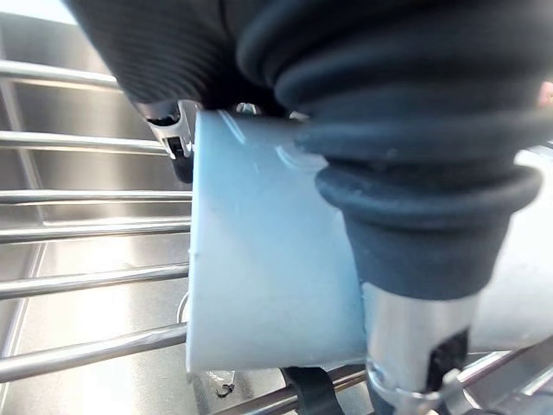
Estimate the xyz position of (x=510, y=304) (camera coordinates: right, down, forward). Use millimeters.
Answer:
(72, 29, 82)

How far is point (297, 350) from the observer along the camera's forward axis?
7.9cm

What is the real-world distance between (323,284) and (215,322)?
32 millimetres

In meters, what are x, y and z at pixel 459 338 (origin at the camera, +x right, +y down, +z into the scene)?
(0.045, 0.032, 0.067)

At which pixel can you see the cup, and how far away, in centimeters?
[258, 258], 7.1 centimeters

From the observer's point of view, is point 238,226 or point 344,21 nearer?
point 344,21

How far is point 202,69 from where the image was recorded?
6.8 cm

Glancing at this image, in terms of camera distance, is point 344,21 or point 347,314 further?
point 347,314

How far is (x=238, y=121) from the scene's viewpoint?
0.078 metres

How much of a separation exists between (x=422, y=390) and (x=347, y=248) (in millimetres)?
46

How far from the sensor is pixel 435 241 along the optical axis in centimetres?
5.6

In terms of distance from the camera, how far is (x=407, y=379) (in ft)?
0.240

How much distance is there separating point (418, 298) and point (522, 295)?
0.161ft

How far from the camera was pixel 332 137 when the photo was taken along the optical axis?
0.190 feet

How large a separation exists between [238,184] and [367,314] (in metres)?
0.052

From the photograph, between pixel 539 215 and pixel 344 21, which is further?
pixel 539 215

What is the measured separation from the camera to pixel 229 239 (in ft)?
0.229

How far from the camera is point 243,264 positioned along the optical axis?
2.77 inches
